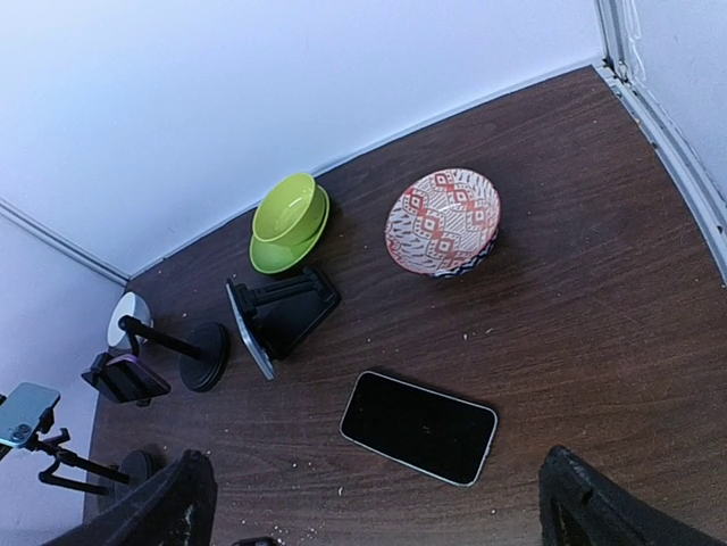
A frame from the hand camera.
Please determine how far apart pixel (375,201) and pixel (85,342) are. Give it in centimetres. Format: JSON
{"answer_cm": 82.8}
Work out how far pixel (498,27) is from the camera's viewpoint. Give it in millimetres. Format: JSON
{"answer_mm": 410}
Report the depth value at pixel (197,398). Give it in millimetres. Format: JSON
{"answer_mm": 516}
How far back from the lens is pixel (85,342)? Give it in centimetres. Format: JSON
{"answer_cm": 78.5}
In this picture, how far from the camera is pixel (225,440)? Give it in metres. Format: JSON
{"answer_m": 0.448}
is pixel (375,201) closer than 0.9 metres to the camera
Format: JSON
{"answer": true}
